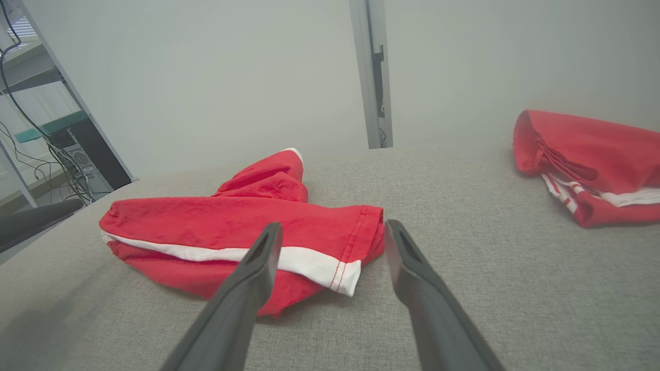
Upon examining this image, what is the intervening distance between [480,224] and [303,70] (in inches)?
23.43

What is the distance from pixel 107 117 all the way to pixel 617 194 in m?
1.250

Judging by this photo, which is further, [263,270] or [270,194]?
[270,194]

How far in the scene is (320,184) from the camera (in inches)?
13.58

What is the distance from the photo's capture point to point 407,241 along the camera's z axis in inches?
3.58

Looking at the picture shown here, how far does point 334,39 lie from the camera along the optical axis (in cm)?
60.0

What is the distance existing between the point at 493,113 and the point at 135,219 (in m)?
0.737

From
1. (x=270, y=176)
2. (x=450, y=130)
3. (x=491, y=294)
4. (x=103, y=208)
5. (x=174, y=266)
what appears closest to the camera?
(x=491, y=294)

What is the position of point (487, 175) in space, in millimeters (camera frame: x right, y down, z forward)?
(180, -35, 290)

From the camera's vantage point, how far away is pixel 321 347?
171 mm

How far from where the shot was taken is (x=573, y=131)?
0.266 metres

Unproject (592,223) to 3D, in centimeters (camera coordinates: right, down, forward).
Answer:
(21.2, 1.4, 19.8)

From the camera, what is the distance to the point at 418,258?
0.280 feet

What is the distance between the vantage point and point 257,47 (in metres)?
0.642

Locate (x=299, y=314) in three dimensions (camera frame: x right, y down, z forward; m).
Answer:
(-0.023, 0.082, 0.192)

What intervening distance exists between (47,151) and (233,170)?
154.8 cm

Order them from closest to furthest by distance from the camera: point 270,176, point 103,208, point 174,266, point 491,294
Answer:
point 491,294 → point 174,266 → point 270,176 → point 103,208

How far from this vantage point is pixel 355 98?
666 mm

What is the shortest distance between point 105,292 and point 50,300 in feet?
0.267

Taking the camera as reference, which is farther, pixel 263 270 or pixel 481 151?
pixel 481 151

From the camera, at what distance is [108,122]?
873 mm

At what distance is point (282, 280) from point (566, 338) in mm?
179
